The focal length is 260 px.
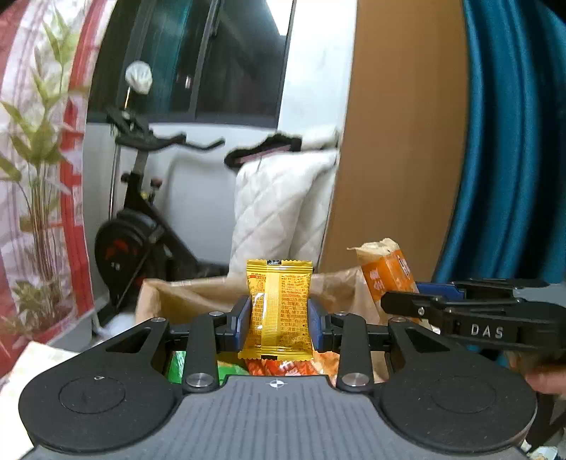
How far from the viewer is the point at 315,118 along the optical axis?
1.08 metres

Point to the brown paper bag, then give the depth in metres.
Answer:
(198, 294), 0.301 metres

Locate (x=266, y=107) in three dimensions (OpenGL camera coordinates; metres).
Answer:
(-0.074, 0.682, -1.242)

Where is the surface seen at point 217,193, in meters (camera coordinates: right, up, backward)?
(-0.311, 0.227, -1.259)

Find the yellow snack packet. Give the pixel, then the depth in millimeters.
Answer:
(279, 308), 144 millimeters

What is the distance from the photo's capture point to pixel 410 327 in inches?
3.44

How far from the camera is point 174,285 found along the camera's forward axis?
0.29 m

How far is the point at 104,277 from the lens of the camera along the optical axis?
115.7 centimetres

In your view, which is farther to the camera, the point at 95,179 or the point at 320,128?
the point at 95,179

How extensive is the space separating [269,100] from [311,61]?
0.32m

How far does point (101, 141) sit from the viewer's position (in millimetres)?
1127

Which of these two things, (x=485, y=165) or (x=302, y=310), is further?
(x=485, y=165)

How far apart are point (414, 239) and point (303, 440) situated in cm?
64.7

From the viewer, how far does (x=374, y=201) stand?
1.934 ft

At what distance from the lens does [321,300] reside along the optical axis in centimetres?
35.1

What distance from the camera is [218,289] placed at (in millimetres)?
308

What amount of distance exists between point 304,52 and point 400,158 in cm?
83.0

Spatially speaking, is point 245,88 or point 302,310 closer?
point 302,310

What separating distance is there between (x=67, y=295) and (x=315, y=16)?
1629mm
